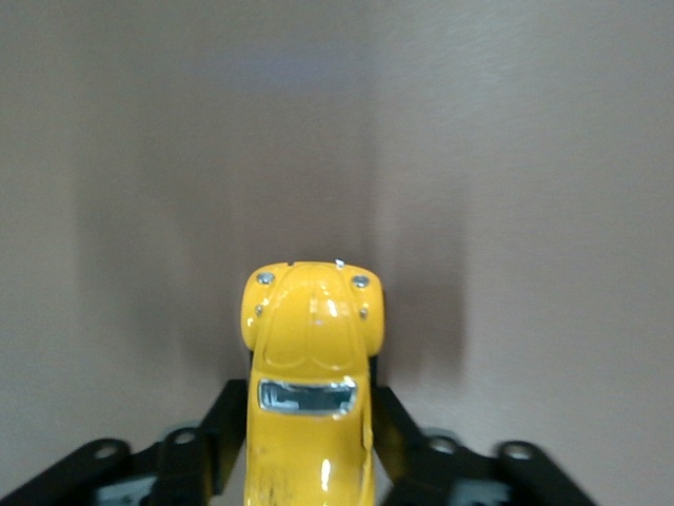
Input: How far away from the fingertips is the car near x=311, y=369? No need to be exact.
Output: 2 inches
